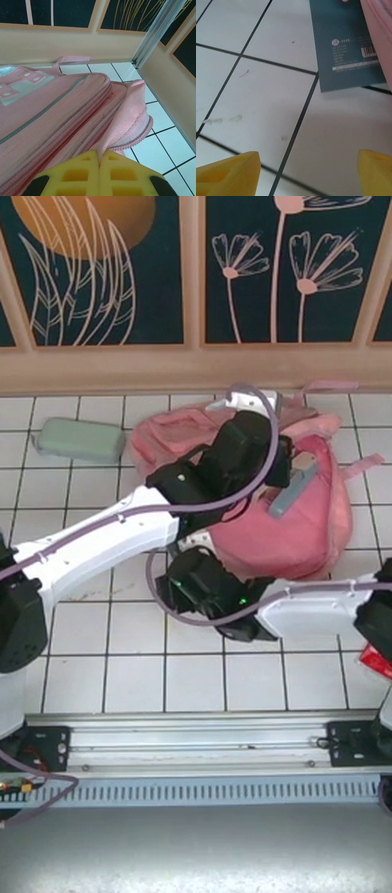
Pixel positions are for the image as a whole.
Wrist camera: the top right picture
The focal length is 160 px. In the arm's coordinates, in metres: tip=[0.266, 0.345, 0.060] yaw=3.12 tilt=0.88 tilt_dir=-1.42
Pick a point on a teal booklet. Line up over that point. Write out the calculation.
Teal booklet: pixel (348, 45)
Spot straight below the gripper: (319, 161)
Offset right in the image: about 0.036 m
Offset up in the image: about 0.109 m
Image right, in the arm's axes = (cos(yaw), sin(yaw)) = (cos(3.12), sin(3.12)) = (-1.000, 0.022)
Image up, in the arm's axes = (-sin(yaw), cos(yaw)) = (-0.022, -1.000)
Move = offset right * image right + offset up * image up = 0.036 * (-1.000, 0.022) + 0.109 * (-0.022, -1.000) = (-0.038, -0.108) m
Goal = tip + move = (0.266, 0.345) + (-0.038, -0.108) = (0.228, 0.237) m
Length of the move = sqrt((-0.038)^2 + (-0.108)^2) = 0.114 m
Lined up before the move (within 0.02 m)? 0.114 >= 0.02, so no
